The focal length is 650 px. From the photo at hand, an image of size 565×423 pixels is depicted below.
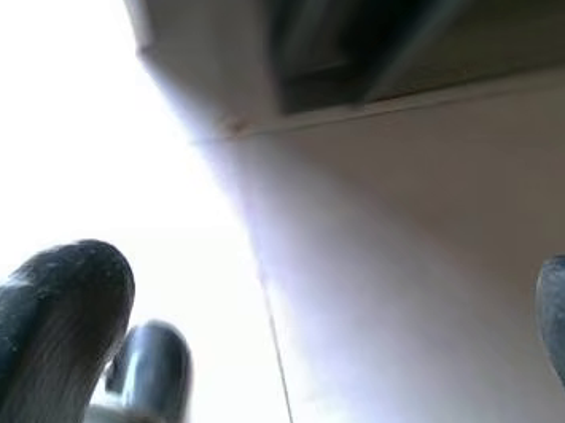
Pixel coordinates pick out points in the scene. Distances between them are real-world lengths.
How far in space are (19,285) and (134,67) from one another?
0.616m

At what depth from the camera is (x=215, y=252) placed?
2.118ft

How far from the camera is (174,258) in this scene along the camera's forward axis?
2.102 feet

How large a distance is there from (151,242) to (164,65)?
0.600ft

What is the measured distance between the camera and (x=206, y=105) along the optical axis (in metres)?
0.664

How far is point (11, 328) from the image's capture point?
6.7cm

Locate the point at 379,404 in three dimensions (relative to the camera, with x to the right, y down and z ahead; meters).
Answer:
(0.098, 0.196, 0.644)

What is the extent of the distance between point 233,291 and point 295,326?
0.235 ft

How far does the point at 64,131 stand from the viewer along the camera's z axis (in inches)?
25.39

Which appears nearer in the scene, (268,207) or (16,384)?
(16,384)

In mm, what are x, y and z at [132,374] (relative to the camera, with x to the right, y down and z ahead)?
(-136, 149, 574)

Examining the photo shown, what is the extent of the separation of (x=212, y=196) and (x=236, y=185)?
0.027m

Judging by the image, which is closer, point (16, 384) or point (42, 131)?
point (16, 384)

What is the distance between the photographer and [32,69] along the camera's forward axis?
648 mm

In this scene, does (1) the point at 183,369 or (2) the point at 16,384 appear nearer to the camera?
(2) the point at 16,384

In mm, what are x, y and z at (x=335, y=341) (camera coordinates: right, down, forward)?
(53, 131, 645)

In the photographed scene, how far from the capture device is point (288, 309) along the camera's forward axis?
0.644 metres

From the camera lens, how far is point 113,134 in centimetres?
65.0

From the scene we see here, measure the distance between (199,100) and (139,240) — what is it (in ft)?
0.515

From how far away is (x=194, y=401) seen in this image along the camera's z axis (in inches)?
24.53

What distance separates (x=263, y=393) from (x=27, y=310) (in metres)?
0.585
